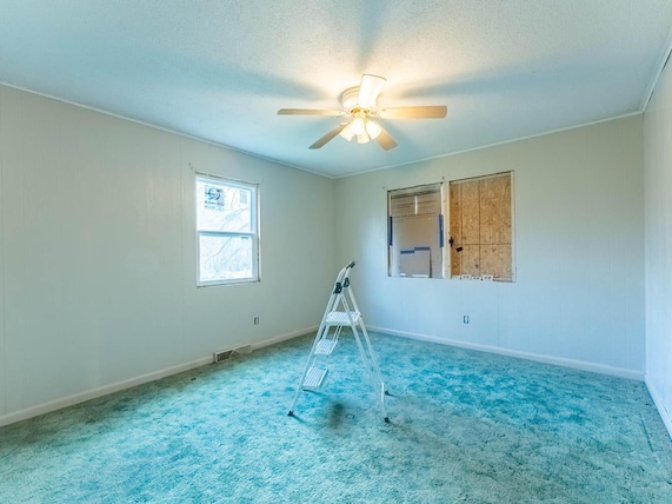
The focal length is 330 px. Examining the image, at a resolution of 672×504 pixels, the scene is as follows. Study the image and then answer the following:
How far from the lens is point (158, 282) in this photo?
356 cm

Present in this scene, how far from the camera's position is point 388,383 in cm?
326

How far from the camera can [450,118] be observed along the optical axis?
3251mm

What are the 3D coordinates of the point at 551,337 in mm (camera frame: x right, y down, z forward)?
(2440, 965, 3704)

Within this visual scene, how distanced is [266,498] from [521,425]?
6.07 feet

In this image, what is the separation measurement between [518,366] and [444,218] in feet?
6.73

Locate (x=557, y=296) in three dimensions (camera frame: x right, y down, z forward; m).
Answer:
(2.49, 0.50, 3.67)

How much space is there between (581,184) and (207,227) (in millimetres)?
4247

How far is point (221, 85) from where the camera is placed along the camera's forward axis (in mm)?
2628

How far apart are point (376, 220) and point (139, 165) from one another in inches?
127

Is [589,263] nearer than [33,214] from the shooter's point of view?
No

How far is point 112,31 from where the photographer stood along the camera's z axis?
2.00 metres

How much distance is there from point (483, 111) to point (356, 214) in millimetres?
2734

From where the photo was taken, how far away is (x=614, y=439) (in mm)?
2214

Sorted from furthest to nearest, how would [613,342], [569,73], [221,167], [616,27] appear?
[221,167] > [613,342] > [569,73] > [616,27]

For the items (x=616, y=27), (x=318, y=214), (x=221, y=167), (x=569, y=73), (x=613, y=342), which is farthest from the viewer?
(x=318, y=214)

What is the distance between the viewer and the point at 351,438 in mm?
2309

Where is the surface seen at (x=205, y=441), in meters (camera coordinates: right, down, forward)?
(-0.90, 1.31, 2.33)

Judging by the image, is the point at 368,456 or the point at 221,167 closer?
the point at 368,456

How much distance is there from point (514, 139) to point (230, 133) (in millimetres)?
3305

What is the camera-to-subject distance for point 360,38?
203 cm

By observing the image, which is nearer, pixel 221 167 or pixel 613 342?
pixel 613 342

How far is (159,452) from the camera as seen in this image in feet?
7.24
